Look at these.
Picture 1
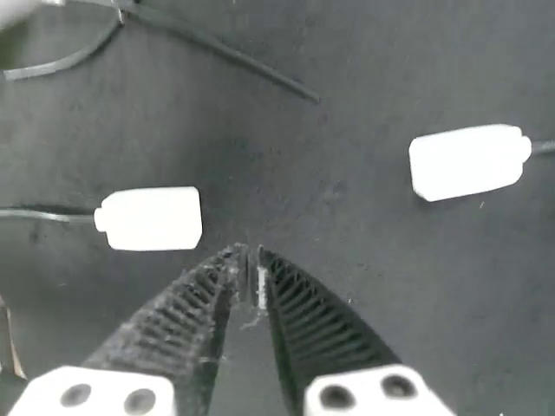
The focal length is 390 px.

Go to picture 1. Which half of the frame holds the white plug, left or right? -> right
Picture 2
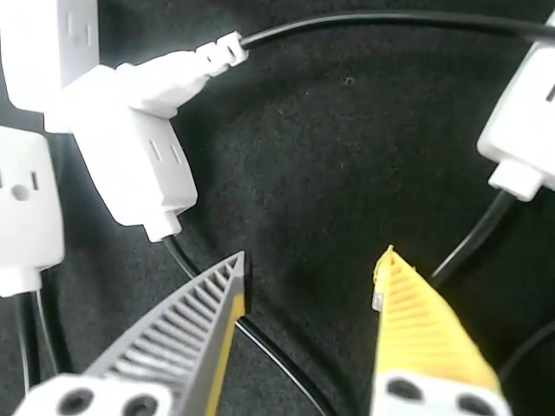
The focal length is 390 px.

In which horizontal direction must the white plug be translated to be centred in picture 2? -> right
